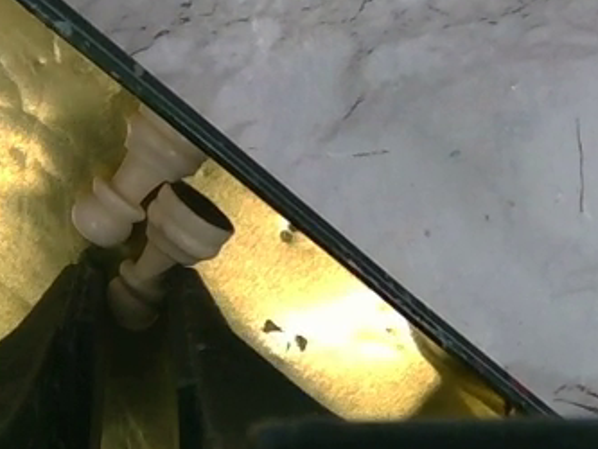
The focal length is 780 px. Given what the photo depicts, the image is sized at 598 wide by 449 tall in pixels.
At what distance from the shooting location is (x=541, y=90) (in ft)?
0.56

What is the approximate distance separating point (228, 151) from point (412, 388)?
0.08 m

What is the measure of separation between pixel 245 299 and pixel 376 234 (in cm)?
3.0

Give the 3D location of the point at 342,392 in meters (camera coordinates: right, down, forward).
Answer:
(0.008, 0.035, 0.168)

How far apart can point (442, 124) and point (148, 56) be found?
2.43 inches

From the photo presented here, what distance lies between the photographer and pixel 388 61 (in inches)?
6.33

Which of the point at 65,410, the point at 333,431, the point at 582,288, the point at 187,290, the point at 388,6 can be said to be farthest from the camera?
the point at 582,288

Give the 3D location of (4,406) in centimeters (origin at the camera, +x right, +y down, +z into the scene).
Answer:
(-3.1, 1.9, 7.8)

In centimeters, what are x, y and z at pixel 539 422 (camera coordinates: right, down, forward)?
(1.0, 0.9, 3.7)

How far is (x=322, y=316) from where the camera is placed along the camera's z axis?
0.538 ft

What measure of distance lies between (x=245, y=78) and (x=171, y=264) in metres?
0.04

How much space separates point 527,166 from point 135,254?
84 millimetres

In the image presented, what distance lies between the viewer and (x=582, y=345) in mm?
184

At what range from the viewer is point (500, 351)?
0.18 metres

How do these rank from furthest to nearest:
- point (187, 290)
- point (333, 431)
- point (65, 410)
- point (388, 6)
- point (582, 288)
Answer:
point (582, 288), point (388, 6), point (187, 290), point (65, 410), point (333, 431)

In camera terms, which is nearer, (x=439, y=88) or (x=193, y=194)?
(x=193, y=194)

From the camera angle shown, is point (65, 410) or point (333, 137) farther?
point (333, 137)

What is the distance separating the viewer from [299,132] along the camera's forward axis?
15.9 centimetres

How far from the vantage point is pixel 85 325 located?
4.44 inches

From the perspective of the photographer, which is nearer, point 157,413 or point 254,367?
point 254,367

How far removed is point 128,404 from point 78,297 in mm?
45

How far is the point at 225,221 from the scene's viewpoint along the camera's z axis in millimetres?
143

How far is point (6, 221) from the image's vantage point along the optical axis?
144 millimetres
